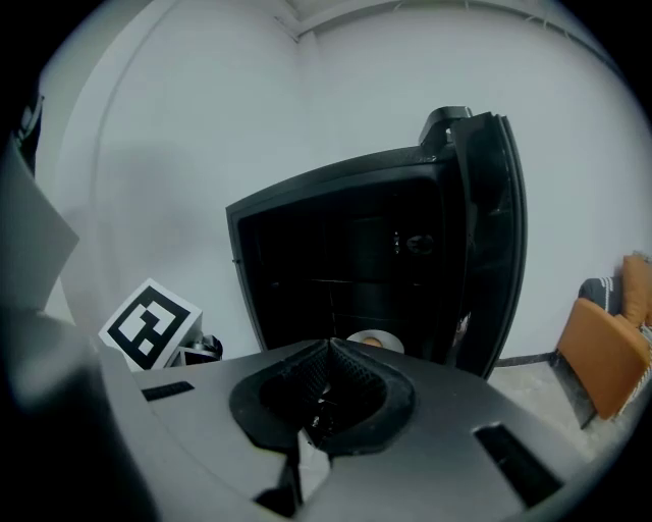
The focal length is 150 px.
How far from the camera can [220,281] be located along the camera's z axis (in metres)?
0.434

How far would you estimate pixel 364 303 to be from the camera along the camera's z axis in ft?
1.712

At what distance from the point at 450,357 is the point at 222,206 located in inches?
24.81

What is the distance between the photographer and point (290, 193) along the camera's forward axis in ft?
0.666

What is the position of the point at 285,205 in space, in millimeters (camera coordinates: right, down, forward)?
(-62, -82, 215)

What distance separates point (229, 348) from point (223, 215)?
0.453m

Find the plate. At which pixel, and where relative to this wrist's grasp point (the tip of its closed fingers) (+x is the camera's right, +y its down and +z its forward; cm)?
[391,342], offset (17.4, 16.0, 25.4)

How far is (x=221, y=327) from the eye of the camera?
427 mm

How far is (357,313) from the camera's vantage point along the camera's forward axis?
543 mm

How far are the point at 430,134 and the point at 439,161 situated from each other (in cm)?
2.8

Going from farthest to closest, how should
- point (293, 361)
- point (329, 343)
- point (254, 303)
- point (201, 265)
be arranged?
1. point (201, 265)
2. point (254, 303)
3. point (329, 343)
4. point (293, 361)

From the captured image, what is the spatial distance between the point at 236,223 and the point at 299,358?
281 millimetres

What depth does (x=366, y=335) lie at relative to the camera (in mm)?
402

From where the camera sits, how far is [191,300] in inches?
13.75

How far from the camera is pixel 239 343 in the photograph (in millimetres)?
482

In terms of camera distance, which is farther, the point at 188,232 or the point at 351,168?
the point at 188,232

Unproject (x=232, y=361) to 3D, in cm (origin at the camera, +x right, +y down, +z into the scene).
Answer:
(-4.8, 5.1, 6.3)

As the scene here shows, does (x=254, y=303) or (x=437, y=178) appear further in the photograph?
(x=254, y=303)
